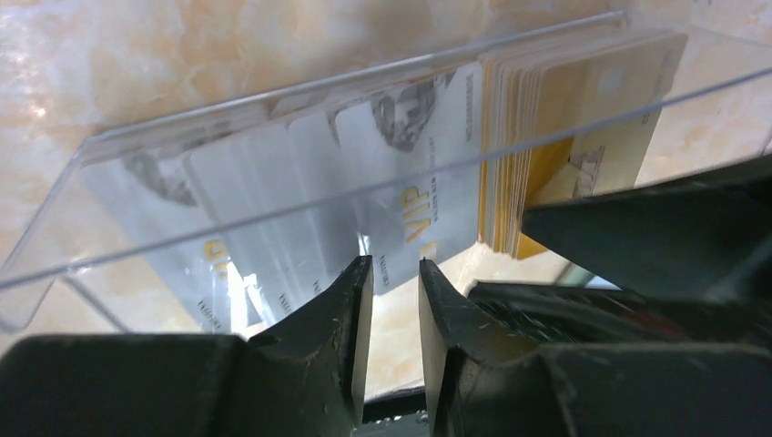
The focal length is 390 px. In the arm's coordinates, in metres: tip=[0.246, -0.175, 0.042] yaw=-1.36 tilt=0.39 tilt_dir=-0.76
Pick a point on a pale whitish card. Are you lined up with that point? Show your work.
Pale whitish card: at (419, 213)
Going straight down, the gripper lands at: (385, 254)
Error right in the picture: about 0.015 m
Error up in the picture: about 0.015 m
Picture right, in the arm's axes = (cos(yaw), sin(yaw)) = (cos(-1.36), sin(-1.36)) = (0.209, -0.978)
Picture up, in the arm's axes = (-sin(yaw), cos(yaw)) = (0.978, 0.209)
Move = error right * picture right + error up * picture up = 0.015 * (0.209, -0.978) + 0.015 * (0.978, 0.209) = (0.018, -0.012) m
Target = tip + move = (0.246, -0.175) + (0.018, -0.012) = (0.264, -0.187) m
Distance to move = sqrt(0.018^2 + (-0.012)^2) = 0.022 m
Lined up (within 0.02 m)? 0.022 >= 0.02, so no
